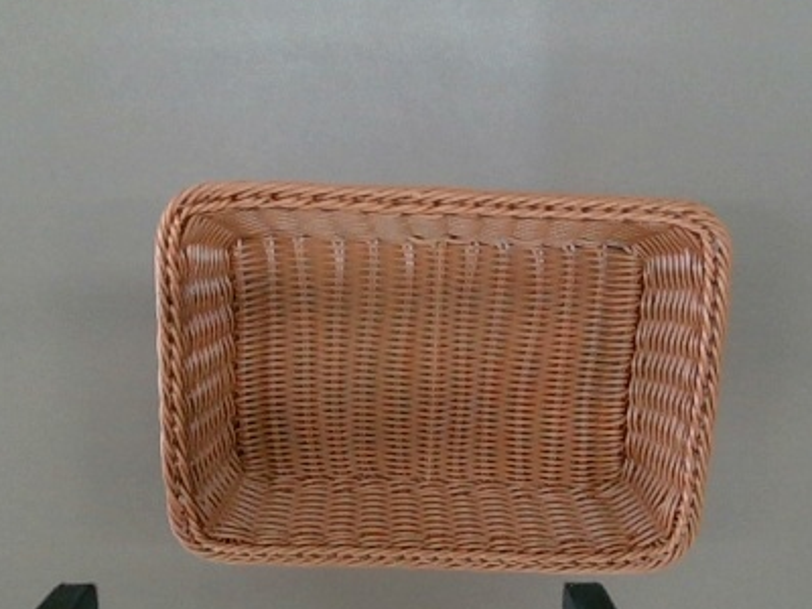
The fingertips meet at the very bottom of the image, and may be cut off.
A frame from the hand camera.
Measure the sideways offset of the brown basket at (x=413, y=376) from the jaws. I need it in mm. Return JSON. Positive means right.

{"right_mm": 31}

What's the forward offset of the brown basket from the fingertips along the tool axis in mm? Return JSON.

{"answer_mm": 369}

